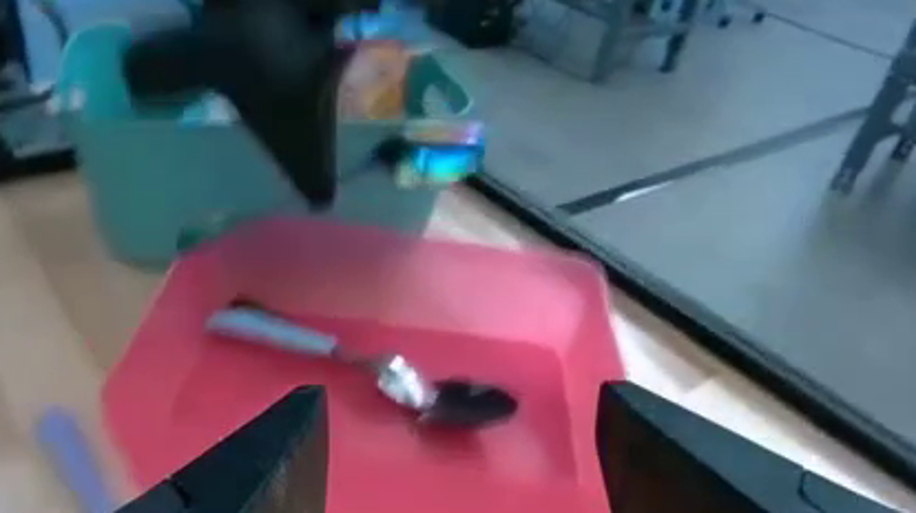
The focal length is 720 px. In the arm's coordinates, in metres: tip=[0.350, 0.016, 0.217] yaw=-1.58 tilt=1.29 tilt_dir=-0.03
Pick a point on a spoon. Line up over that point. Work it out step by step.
Spoon: pixel (454, 403)
Going straight down, the gripper lands: below the image
Gap right in the image ≈ 0.027 m
Gap up in the image ≈ 0.224 m
Image right, in the arm's axes = (cos(yaw), sin(yaw)) = (cos(-1.58), sin(-1.58)) = (-0.009, -1.000)
Image up, in the arm's axes = (-sin(yaw), cos(yaw)) = (1.000, -0.009)
Move = gap right × image right + gap up × image up = 0.027 × (-0.009, -1.000) + 0.224 × (1.000, -0.009) = (0.224, -0.029) m
New position = tip + move = (0.350, 0.016) + (0.224, -0.029) = (0.574, -0.013) m
Distance to move = √(0.224² + (-0.029)²) = 0.226 m
Lined up to begin with (within 0.02 m)? 0.226 ≥ 0.02, so no
